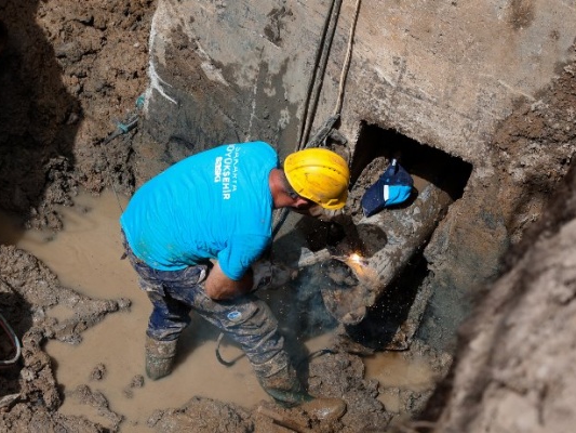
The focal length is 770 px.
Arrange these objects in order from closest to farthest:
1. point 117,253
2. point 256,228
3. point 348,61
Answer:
point 256,228 → point 348,61 → point 117,253

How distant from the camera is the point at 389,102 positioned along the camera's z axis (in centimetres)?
516

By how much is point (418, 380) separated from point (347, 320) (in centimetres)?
103

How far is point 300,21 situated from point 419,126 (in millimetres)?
1083

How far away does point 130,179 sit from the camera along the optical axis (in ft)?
21.9

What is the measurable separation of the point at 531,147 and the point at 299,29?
1.74 meters

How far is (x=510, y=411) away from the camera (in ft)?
7.16

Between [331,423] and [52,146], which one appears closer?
[331,423]

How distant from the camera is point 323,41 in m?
5.20

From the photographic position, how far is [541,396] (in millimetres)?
2174

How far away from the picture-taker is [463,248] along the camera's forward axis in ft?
17.7

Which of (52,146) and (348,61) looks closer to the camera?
(348,61)

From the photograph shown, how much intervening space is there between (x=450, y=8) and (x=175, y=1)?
7.34 ft

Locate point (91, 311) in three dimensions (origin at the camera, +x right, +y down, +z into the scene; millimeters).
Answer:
(-1486, 714, 5855)

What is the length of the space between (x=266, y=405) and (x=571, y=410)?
11.7ft

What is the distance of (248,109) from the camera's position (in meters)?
5.87

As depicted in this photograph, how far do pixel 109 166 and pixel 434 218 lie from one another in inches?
113

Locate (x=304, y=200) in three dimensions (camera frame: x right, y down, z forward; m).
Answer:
(0.09, -0.09, 4.44)

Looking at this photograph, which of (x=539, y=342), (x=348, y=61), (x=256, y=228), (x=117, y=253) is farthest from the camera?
(x=117, y=253)

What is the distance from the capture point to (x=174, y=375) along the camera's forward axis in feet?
18.7

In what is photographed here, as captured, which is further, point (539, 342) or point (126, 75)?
point (126, 75)

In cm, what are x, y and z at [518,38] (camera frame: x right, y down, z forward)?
(134, -104, 447)

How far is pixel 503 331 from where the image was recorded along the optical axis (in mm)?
2368
